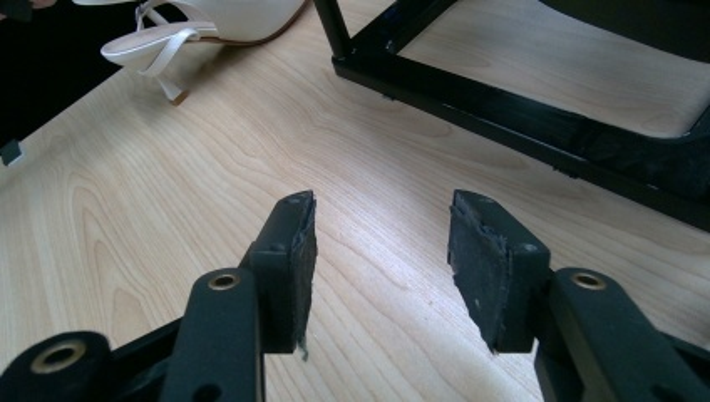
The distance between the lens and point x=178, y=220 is 0.262 m.
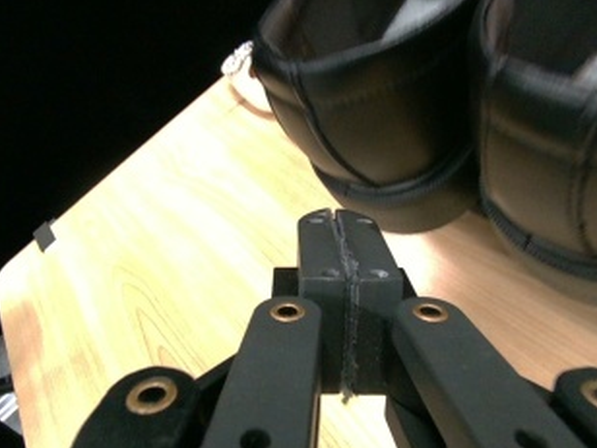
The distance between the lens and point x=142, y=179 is 0.475 m.
